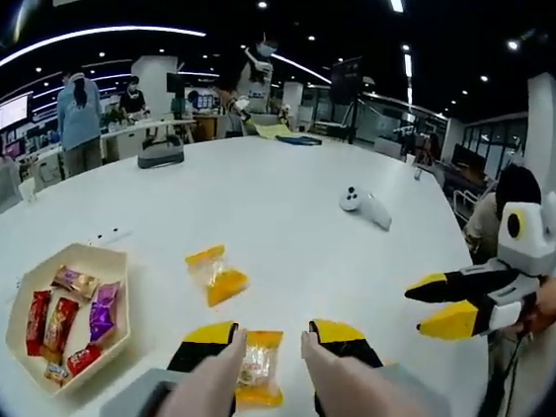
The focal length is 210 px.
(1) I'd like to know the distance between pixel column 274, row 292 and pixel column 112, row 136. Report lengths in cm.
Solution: 267.1cm.
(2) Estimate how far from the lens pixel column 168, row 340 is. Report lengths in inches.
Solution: 5.8in.
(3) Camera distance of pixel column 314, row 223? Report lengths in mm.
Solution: 374mm.
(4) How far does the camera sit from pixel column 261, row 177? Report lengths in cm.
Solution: 57.0cm.
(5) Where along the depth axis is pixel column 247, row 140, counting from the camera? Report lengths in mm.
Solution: 1114mm.
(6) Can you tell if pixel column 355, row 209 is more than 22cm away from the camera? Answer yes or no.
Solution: Yes.
